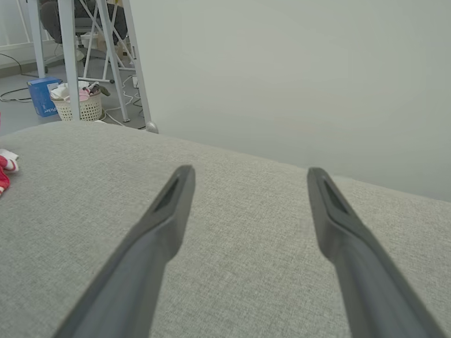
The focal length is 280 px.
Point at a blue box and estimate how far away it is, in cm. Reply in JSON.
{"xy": [40, 85], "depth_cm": 156.7}
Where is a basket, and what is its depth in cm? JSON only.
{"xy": [91, 106], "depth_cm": 147.1}
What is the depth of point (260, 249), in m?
0.235
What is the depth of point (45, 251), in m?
0.238
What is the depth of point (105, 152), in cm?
40.4
